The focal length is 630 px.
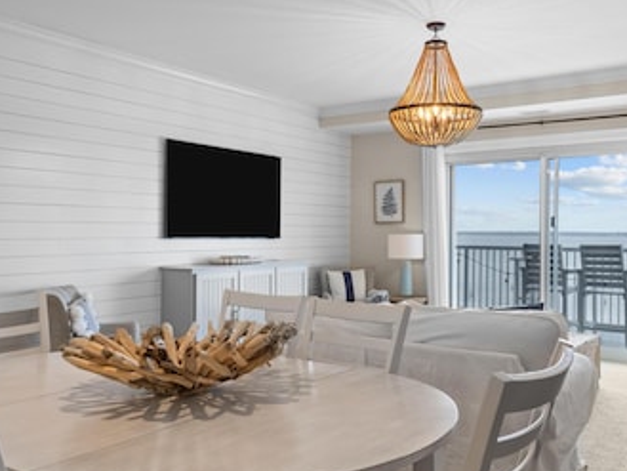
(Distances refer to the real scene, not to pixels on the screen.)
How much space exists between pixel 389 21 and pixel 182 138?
2.12 metres

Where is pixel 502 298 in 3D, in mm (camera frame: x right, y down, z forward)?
(1994, 661, 6591)

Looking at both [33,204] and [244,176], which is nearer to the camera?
[33,204]

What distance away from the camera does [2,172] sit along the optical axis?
4076mm

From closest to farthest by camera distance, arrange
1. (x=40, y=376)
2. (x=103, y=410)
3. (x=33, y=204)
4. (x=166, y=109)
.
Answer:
(x=103, y=410), (x=40, y=376), (x=33, y=204), (x=166, y=109)

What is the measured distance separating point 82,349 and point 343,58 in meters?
3.63

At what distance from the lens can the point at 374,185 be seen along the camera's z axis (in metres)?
7.00

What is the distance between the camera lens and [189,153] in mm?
5281

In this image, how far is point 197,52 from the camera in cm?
470

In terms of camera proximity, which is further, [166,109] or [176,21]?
[166,109]

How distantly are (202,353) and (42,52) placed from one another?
345 cm

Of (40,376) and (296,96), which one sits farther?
(296,96)

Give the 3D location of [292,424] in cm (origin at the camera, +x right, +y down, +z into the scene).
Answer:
(-4, 41, 138)

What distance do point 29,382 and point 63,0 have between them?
267 centimetres

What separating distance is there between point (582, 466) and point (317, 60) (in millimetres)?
3315

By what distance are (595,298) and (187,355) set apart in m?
5.36

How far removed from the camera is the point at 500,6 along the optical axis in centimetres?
361

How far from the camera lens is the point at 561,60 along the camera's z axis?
15.3ft

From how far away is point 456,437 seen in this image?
2532 mm

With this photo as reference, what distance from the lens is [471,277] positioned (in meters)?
6.75

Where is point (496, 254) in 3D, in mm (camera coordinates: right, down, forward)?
(1928, 199, 6572)

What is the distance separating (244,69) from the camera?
5.15 metres

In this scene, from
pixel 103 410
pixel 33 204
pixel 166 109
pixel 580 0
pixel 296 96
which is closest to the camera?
pixel 103 410
